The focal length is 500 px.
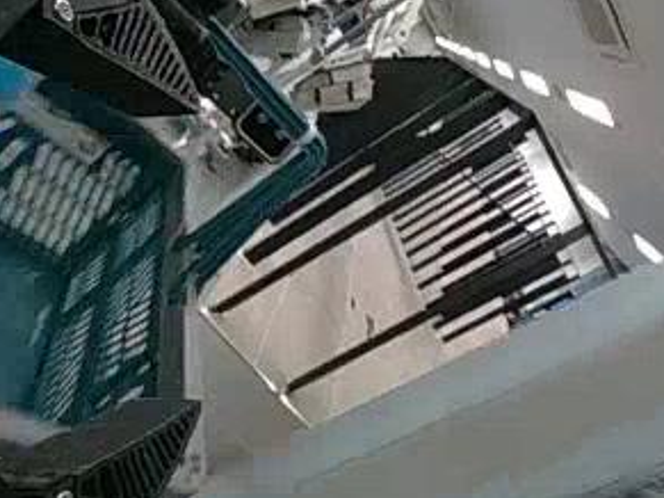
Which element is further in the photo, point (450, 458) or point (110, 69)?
point (450, 458)

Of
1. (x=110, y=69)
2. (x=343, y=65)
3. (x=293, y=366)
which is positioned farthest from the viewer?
(x=343, y=65)

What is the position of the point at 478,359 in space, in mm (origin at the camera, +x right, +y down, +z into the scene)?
(73, 55, 240)

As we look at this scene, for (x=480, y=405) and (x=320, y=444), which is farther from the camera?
(x=320, y=444)

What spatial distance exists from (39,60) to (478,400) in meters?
0.207

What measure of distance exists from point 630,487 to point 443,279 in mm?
3466

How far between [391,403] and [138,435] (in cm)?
14.2

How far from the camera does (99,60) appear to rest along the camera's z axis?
13.0 centimetres

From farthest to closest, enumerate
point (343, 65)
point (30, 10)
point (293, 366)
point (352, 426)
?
point (343, 65), point (293, 366), point (352, 426), point (30, 10)

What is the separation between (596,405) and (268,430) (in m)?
1.118

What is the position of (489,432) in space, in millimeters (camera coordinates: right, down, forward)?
(75, 88, 229)

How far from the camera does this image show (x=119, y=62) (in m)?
0.133

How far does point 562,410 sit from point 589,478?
4.9cm

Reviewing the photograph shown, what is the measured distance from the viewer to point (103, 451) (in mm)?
131

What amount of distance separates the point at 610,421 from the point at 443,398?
78mm

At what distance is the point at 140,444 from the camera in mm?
142

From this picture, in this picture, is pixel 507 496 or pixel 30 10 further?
pixel 507 496

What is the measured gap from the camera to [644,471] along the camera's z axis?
23.1 centimetres

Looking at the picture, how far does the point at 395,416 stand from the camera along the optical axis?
248 mm

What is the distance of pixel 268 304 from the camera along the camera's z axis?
5.083ft

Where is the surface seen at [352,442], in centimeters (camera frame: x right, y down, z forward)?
(1.1, 9.9, 25.4)

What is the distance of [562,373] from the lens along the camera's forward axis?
0.213 m

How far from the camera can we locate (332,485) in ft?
0.827
